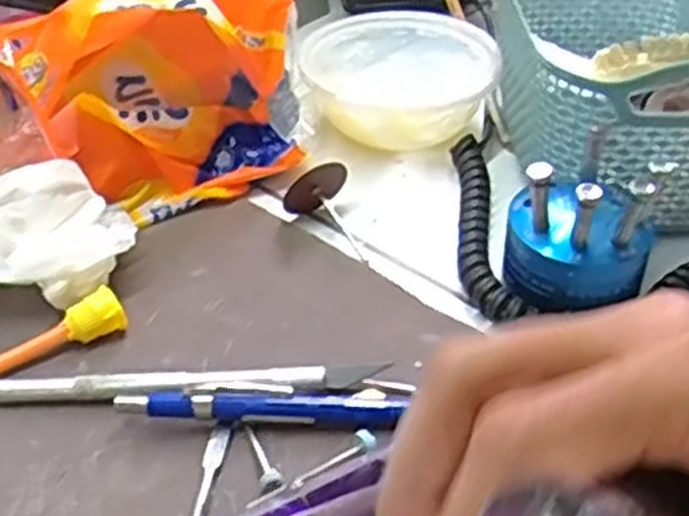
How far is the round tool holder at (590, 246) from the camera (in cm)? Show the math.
Endpoints: (505, 236), (655, 236)
Real size ≈ 6.0 cm
Size in the image = 655 - 505 = 150 px
Focal length ≈ 890 px
Distance = focal length * real size / size in the image = 890 * 6.0 / 150 = 35.6 cm
